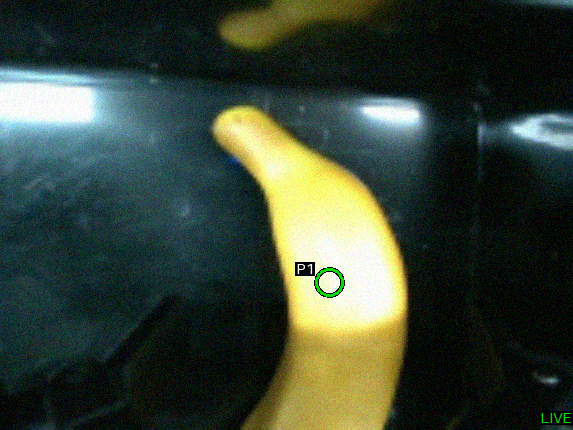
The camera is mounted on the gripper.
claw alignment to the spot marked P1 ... right by 0.2 centimetres and up by 2.8 centimetres
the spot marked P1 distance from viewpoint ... 13.5 centimetres
